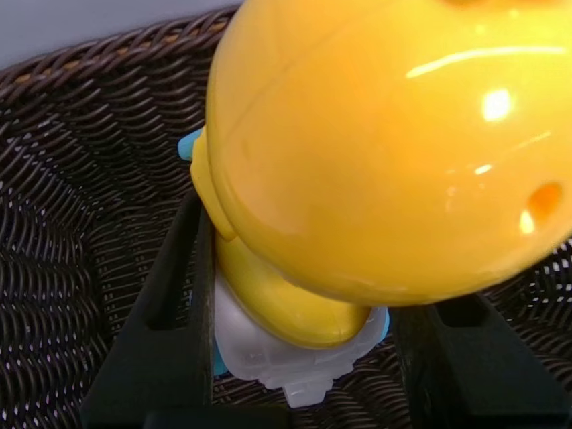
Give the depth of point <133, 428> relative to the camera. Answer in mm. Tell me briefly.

Close to 69 millimeters.

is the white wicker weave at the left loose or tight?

the wicker there is actually dark brown, not white, and it's tightly woven.

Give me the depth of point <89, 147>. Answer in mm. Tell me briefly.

About 201 millimeters.

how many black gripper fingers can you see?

there are two, one on each side near the bottom.

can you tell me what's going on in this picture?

a shiny yellow toy-like object with white and light blue parts fills much of the view, very close to the camera. behind it is a woven basket, and black gripper fingers reach in from the bottom.

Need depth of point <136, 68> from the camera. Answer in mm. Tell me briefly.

Close to 172 millimeters.

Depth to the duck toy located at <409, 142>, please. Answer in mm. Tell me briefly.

About 59 millimeters from the camera.

